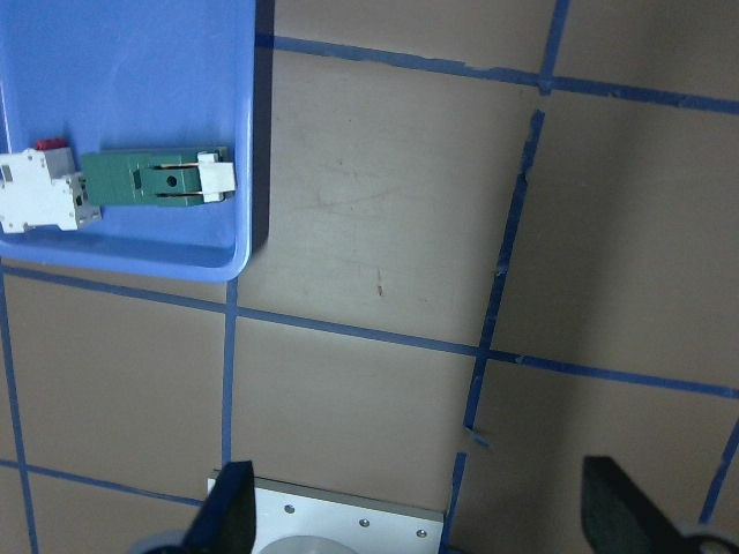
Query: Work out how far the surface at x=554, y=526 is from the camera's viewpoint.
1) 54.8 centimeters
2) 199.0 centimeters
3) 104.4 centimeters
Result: 1)
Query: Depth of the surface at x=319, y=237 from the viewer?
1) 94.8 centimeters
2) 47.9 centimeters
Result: 2)
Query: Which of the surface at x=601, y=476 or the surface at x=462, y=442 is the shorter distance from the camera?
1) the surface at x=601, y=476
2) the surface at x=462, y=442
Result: 1)
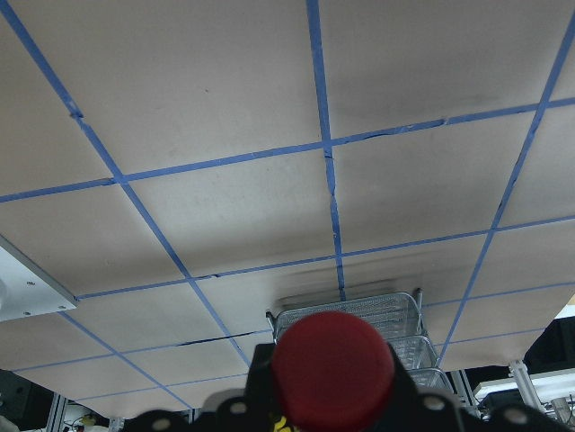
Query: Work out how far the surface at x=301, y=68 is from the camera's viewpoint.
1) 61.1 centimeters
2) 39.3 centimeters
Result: 2)
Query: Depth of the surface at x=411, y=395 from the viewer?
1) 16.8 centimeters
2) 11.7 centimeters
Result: 2)
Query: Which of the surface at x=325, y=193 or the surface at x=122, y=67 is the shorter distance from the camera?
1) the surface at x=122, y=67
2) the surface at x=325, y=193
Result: 1)
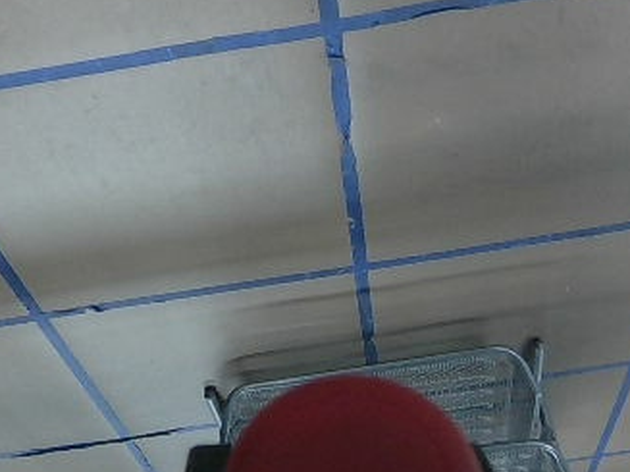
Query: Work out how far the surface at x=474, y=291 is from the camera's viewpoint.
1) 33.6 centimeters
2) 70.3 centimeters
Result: 2)
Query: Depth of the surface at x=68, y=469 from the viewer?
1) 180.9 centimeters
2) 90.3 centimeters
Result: 2)
